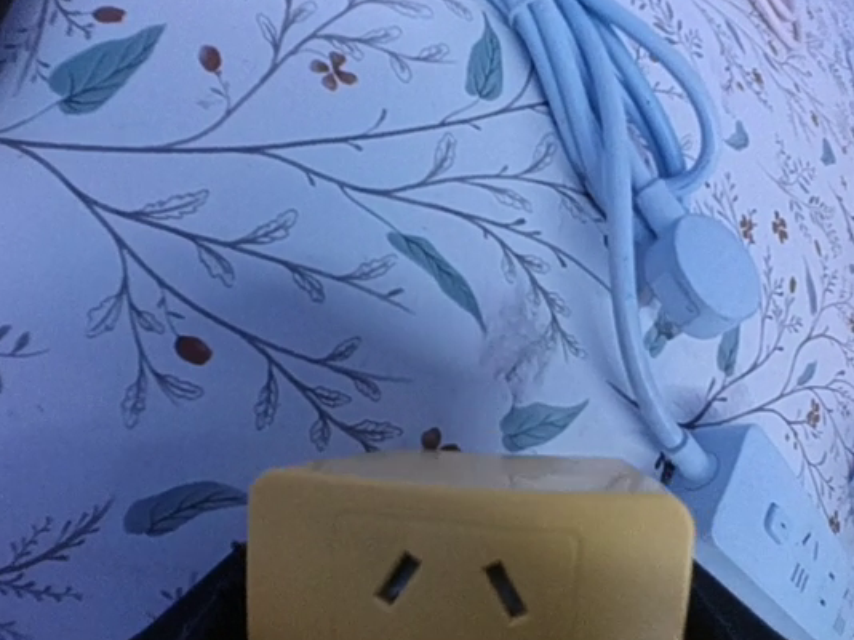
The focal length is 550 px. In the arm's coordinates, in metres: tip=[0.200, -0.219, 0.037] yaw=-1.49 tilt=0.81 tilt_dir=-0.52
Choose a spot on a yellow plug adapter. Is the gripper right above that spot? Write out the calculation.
Yellow plug adapter: pixel (469, 594)
Going straight down, the gripper lands at: (458, 574)
Offset right in the picture ≈ -0.017 m (measured parallel to the ground, though from here the point appears right of the landing spot)
Offset up in the picture ≈ 0.009 m (measured parallel to the ground, though from here the point appears below the landing spot)
Picture right, in the arm's axes = (cos(yaw), sin(yaw)) = (cos(-1.49), sin(-1.49)) = (0.081, -0.997)
Picture up, in the arm's axes = (-sin(yaw), cos(yaw)) = (0.997, 0.081)
Move = offset right × picture right + offset up × picture up = -0.017 × (0.081, -0.997) + 0.009 × (0.997, 0.081) = (0.008, 0.018) m
Target = tip + move = (0.200, -0.219) + (0.008, 0.018) = (0.208, -0.201) m
Length of the move = √(0.008² + 0.018²) = 0.01970 m
Lined up (within 0.02 m)? 0.01970 < 0.02, so yes
